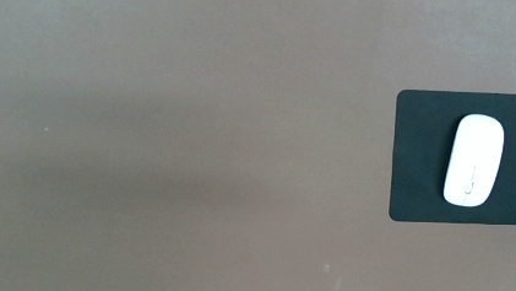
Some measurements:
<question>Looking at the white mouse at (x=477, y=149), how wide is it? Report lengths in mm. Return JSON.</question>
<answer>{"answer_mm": 59}</answer>
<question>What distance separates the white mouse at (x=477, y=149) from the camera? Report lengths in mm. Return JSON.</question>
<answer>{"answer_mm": 555}</answer>
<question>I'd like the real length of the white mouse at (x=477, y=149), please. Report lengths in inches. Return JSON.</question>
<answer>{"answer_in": 4.3}</answer>
